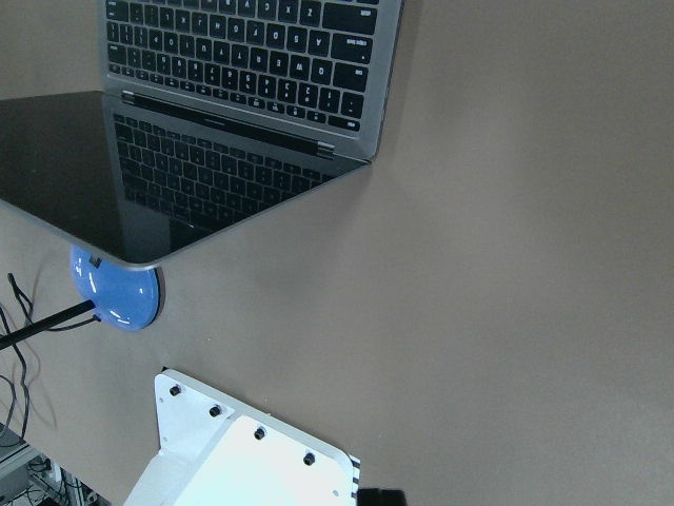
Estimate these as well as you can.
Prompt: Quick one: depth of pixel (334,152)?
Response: around 14.4 inches

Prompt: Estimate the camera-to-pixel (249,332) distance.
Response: around 19.1 inches

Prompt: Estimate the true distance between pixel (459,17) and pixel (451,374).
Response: around 10.0 inches

